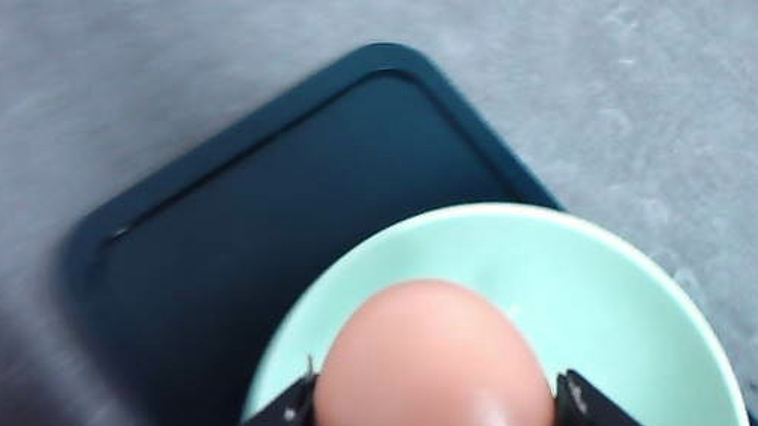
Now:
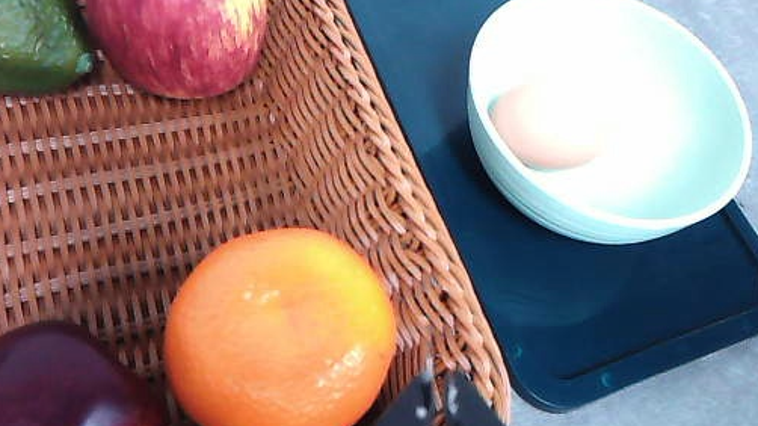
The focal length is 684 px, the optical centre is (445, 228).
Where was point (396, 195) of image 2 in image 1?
out of view
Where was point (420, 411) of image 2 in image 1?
on the gripper
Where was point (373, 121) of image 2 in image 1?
out of view
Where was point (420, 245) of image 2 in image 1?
out of view
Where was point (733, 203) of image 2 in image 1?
hidden
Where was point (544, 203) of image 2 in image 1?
out of view
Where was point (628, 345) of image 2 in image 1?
out of view
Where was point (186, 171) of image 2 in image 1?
out of view
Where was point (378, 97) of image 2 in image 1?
out of view
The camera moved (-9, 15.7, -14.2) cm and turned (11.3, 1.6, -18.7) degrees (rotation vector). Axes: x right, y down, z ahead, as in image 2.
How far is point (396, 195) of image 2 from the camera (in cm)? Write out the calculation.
Match in image 1: out of view, so can't triangulate
Depth ≈ 26.6 cm
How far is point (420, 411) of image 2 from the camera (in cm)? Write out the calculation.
Match in image 1: it moves with the camera, so can't triangulate
Depth ≈ 10.8 cm
